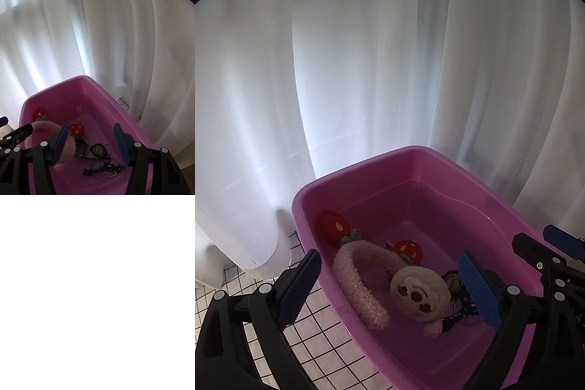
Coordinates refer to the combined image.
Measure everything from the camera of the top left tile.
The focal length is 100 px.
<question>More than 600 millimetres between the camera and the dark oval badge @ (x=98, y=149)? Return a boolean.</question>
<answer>false</answer>
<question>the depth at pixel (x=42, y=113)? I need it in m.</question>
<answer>0.276 metres</answer>
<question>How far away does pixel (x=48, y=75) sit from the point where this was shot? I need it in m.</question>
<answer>0.328 metres</answer>
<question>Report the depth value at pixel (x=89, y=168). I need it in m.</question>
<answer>0.240 metres</answer>
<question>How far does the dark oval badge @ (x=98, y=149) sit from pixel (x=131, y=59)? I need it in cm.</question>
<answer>33.8 centimetres</answer>
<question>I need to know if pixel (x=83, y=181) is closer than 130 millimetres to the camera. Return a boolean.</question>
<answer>false</answer>
